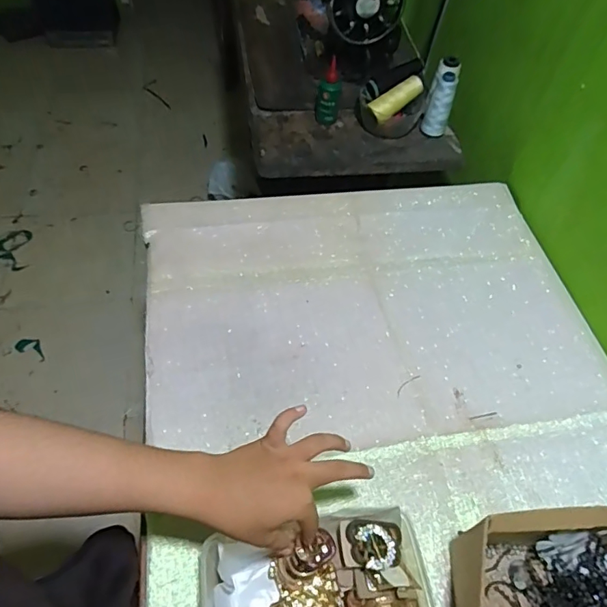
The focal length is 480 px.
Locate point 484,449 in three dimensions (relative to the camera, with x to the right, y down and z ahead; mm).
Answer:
(210, 169, 562)

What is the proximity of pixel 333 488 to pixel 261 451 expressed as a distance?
0.503 feet

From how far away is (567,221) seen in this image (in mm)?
690

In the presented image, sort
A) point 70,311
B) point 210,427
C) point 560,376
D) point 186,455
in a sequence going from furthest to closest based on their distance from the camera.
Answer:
point 70,311 → point 560,376 → point 210,427 → point 186,455

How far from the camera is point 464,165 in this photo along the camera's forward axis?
888mm

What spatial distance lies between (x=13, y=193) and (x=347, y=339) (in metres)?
1.650

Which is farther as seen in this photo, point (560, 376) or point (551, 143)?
point (551, 143)

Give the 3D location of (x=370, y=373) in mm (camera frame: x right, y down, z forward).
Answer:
(85, 89, 614)

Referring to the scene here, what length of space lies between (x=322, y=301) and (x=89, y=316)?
1.065 m

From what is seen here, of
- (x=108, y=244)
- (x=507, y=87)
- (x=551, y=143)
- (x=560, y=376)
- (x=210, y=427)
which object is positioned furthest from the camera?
(x=108, y=244)

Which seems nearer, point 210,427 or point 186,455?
point 186,455

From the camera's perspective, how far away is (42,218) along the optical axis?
1.672 metres

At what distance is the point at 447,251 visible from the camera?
733 millimetres

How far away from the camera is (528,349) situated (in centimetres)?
64.7

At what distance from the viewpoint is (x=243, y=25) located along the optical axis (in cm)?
104.5

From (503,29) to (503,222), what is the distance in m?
0.346

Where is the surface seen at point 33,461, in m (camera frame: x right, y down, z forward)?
(-0.186, 0.108, 0.334)

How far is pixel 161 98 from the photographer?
2148 mm

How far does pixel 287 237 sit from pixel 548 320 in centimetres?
38.9

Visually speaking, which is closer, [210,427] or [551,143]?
[210,427]

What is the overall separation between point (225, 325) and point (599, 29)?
60.2cm

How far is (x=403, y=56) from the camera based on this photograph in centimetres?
98.2

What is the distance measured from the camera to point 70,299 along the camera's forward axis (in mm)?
1518
